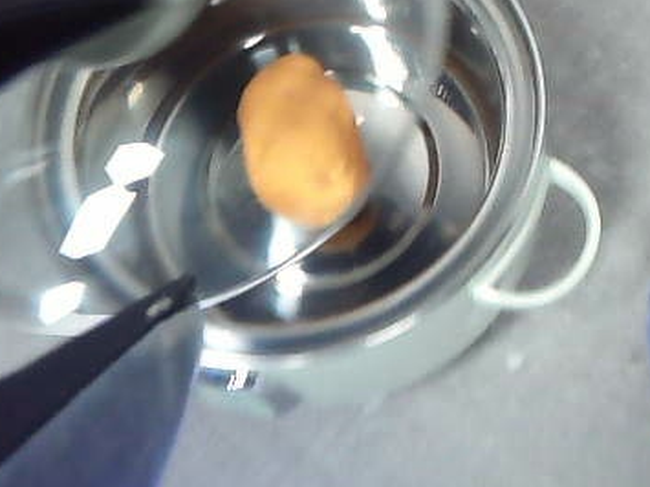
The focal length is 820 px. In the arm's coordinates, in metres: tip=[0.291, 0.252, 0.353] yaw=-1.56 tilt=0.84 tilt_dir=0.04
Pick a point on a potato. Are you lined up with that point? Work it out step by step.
Potato: at (301, 141)
Spot straight below the gripper: (440, 478)
Error right in the image ≈ -0.067 m
Error up in the image ≈ 0.144 m
Image right, in the arm's axes = (cos(yaw), sin(yaw)) = (cos(-1.56), sin(-1.56)) = (0.011, -1.000)
Image up, in the arm's axes = (-sin(yaw), cos(yaw)) = (1.000, 0.011)
Move = error right × image right + error up × image up = -0.067 × (0.011, -1.000) + 0.144 × (1.000, 0.011) = (0.143, 0.069) m
Goal = tip + move = (0.291, 0.252) + (0.143, 0.069) = (0.434, 0.321) m
Length of the move = √(0.143² + 0.069²) = 0.159 m
Lined up (within 0.02 m)? 0.159 ≥ 0.02, so no
